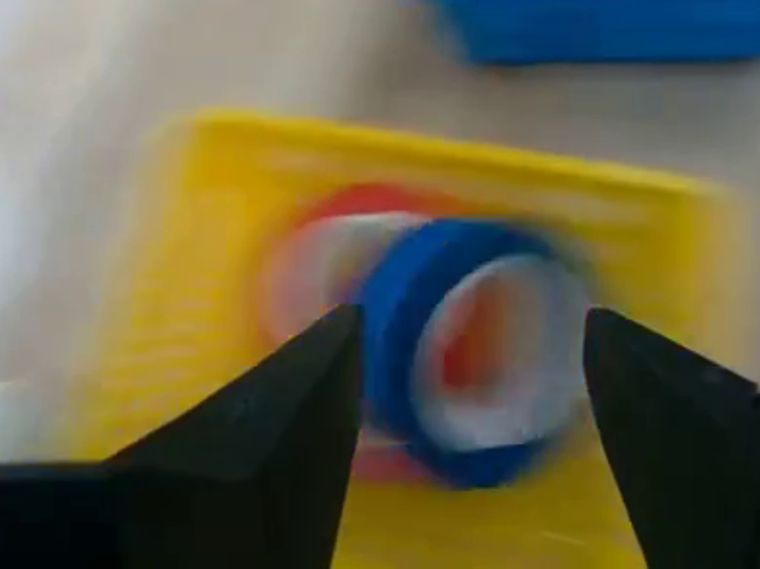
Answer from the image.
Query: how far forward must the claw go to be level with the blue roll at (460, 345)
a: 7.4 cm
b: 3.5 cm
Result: b
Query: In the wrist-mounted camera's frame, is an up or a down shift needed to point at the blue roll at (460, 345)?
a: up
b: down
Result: b
